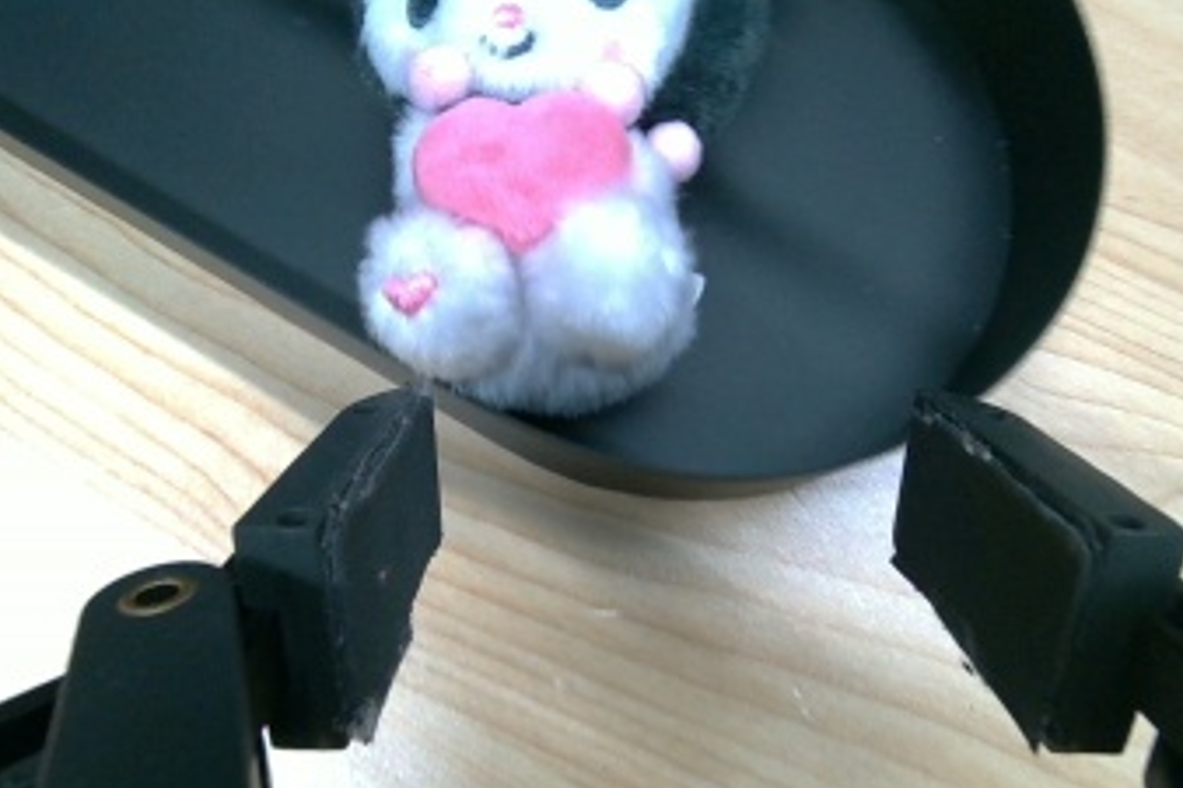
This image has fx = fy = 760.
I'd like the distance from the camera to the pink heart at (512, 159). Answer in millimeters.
approximately 107 mm
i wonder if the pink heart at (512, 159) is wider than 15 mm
yes
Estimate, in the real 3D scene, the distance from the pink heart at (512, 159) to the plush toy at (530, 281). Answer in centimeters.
approximately 1.7 cm
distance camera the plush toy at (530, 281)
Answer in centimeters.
approximately 10.7 cm
